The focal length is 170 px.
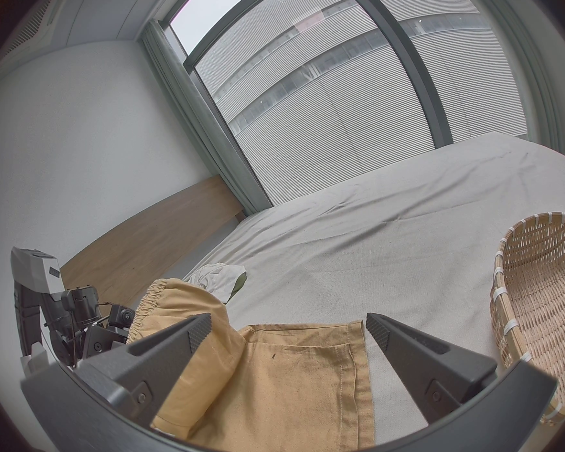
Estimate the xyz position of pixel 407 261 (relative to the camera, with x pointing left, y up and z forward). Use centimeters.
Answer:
(-23.4, -6.5, 26.2)

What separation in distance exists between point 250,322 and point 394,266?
32.8 cm

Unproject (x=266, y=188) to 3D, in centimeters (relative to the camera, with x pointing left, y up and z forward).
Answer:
(13.7, 32.8, 143.3)

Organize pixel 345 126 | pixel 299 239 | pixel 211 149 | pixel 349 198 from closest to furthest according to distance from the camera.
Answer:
pixel 299 239, pixel 349 198, pixel 345 126, pixel 211 149

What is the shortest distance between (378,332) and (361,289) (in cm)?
22.6

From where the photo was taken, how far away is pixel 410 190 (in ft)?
1.520

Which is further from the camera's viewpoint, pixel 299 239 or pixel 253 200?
pixel 253 200

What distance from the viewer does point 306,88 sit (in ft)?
3.064

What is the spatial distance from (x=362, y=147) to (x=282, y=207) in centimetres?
69.2

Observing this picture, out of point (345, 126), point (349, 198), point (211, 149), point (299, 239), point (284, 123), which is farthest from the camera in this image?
point (211, 149)

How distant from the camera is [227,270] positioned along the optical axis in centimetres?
58.5

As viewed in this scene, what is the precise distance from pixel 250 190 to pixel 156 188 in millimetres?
725

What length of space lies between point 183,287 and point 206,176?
142.8 centimetres

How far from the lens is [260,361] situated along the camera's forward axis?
218 millimetres

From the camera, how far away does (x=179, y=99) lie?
1.098 metres

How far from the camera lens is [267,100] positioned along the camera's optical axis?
1.081 metres

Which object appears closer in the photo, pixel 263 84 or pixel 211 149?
pixel 263 84

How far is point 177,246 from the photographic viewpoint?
3.193 ft

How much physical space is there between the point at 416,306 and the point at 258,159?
55.06 inches

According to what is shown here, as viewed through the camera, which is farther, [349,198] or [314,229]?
[349,198]

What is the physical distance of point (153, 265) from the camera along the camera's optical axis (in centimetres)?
81.9

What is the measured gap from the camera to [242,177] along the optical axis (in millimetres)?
1334

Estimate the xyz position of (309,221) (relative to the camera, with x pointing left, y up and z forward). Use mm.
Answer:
(-111, 19, 683)
